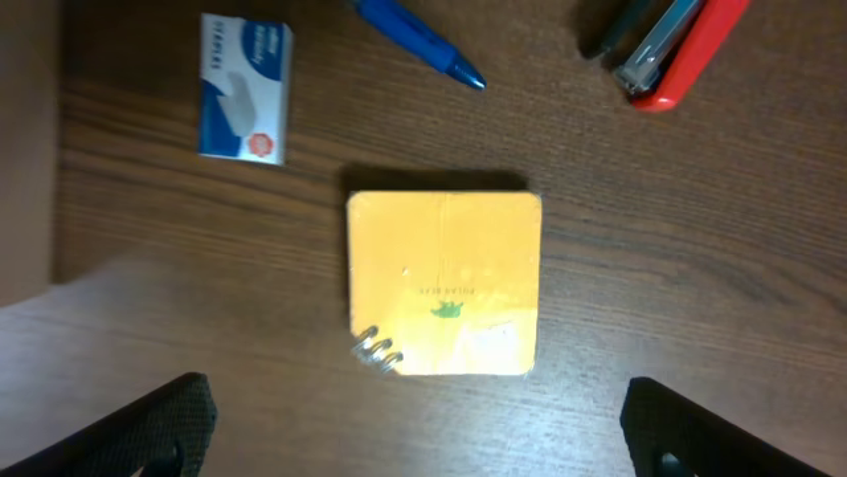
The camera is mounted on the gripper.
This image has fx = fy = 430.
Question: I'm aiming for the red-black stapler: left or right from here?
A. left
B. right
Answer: B

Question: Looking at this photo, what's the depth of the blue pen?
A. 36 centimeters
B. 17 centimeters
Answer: B

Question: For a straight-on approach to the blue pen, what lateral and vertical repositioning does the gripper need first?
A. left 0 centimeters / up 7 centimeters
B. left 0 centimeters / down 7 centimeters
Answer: A

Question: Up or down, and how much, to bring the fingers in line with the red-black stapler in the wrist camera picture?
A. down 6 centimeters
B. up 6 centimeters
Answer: B

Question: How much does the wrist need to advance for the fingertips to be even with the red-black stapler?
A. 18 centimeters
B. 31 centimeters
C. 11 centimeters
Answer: C

